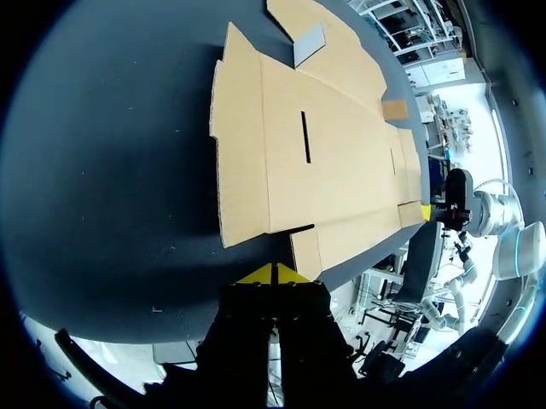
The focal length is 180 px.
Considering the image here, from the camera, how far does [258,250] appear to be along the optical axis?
11.5cm

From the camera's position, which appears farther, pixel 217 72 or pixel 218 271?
pixel 218 271

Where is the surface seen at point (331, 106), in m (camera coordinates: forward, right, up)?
(0.154, 0.056, 0.092)

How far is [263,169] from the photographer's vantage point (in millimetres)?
109

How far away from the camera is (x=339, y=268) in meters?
0.16

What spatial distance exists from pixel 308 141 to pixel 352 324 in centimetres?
236.8

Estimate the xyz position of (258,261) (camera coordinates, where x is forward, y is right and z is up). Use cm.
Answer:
(11.5, -1.1, -4.1)

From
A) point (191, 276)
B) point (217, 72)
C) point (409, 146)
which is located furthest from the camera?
point (409, 146)

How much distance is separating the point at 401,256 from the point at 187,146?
2134 mm

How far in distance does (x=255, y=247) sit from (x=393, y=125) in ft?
1.04

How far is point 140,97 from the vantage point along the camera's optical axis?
0.07m

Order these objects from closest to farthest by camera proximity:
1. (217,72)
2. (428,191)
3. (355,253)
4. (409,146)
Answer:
(217,72), (355,253), (409,146), (428,191)

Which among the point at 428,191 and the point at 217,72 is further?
the point at 428,191

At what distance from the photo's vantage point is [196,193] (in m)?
0.09

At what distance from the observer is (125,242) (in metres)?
0.07

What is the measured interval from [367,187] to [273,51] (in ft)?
0.56

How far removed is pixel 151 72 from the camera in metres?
0.07

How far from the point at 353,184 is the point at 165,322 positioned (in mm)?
198

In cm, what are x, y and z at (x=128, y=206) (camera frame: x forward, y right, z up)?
(7.2, -7.8, -0.4)

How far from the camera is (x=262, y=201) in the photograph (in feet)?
0.35

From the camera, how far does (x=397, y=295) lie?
38.15 inches

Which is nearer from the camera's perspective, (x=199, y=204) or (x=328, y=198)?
(x=199, y=204)

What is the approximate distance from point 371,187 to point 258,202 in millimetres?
153
